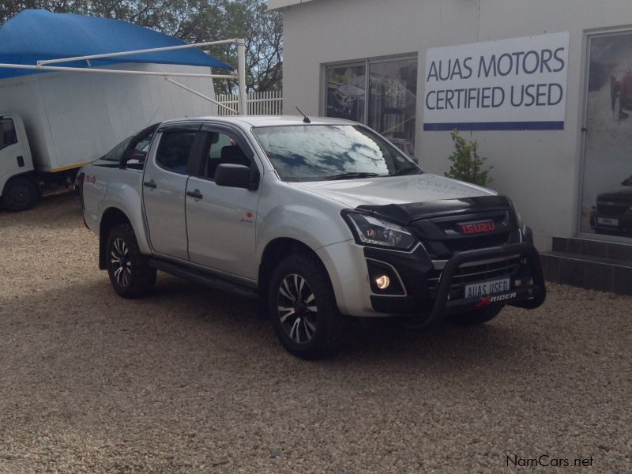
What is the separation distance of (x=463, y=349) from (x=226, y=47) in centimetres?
2643

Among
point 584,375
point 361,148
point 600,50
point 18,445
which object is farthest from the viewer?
point 600,50

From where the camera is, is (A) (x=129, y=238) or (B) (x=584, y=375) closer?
(B) (x=584, y=375)

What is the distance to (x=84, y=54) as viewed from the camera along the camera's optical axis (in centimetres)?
1280

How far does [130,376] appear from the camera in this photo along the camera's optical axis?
5398 millimetres

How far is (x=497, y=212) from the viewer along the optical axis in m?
5.48

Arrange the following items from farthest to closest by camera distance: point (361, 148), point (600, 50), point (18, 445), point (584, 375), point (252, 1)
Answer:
point (252, 1) → point (600, 50) → point (361, 148) → point (584, 375) → point (18, 445)

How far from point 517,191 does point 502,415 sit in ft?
16.3

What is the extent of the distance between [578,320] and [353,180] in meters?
2.46

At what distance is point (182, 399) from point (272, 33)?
28.8m

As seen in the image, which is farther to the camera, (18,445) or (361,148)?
(361,148)

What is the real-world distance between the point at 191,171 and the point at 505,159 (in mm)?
4236

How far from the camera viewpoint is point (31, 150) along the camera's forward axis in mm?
15203

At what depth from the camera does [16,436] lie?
4.42 metres

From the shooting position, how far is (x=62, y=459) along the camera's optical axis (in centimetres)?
412

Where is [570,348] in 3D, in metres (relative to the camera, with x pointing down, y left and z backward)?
(0.87, -1.99, -5.88)

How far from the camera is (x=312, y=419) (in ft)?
15.0

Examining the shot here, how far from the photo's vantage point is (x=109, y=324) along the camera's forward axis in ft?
22.3

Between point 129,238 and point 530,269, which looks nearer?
point 530,269

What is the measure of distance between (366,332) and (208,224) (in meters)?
1.61

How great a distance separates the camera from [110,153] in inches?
449

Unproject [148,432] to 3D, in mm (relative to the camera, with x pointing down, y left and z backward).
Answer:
(1153, 990, -4434)

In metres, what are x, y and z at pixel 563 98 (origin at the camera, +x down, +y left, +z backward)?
(-1.56, -2.78, -8.45)
